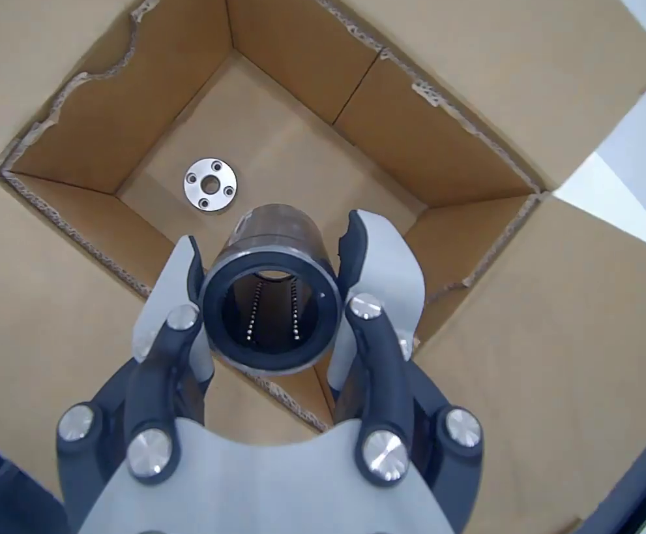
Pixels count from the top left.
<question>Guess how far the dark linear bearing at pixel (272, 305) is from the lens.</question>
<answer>129 mm</answer>
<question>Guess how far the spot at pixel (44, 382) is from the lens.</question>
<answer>166 mm</answer>
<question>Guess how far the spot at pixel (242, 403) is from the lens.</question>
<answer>205 mm</answer>
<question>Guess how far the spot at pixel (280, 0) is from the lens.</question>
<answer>209 mm</answer>
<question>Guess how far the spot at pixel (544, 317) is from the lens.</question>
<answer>212 mm</answer>
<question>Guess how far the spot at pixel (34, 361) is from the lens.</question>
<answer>165 mm</answer>
